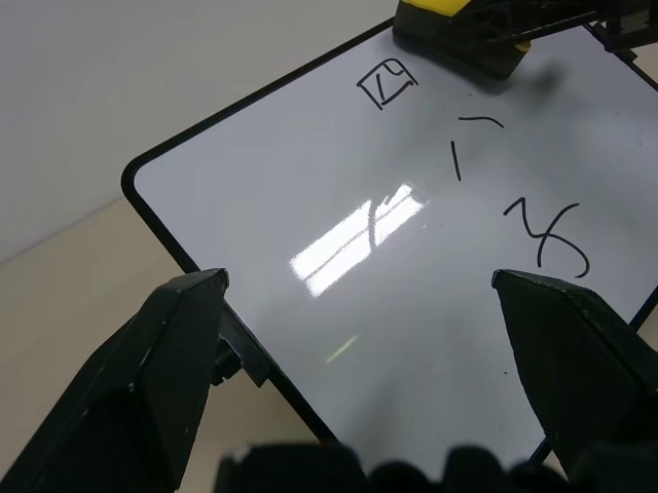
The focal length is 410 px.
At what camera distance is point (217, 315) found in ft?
0.326

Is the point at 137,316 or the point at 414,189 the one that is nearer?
the point at 137,316

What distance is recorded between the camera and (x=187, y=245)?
16.2 centimetres

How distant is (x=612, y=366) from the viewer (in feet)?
0.210

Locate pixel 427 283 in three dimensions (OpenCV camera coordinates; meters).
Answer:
(0.043, 0.015, 0.172)

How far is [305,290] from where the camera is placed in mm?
164

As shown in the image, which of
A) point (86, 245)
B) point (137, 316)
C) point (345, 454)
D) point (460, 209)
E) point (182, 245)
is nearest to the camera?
point (345, 454)

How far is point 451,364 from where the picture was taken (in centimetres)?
16.1

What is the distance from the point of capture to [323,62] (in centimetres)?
20.6

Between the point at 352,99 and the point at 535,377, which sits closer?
the point at 535,377

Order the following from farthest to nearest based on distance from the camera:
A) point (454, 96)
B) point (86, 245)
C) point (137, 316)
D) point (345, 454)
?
point (86, 245), point (454, 96), point (137, 316), point (345, 454)

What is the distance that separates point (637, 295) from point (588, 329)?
0.152m

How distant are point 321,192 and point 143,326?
12.2 centimetres

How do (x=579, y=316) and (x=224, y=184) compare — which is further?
(x=224, y=184)

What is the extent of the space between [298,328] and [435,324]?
0.057 metres

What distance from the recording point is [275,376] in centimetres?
15.0

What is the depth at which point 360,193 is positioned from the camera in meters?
0.183

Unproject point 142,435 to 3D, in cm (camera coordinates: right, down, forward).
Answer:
(-2.9, 2.9, 6.2)

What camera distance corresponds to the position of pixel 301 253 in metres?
0.169

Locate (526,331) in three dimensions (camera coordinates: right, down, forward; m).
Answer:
(0.045, 0.019, 0.090)

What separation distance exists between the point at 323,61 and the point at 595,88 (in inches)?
6.23

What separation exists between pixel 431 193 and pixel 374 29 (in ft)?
0.339
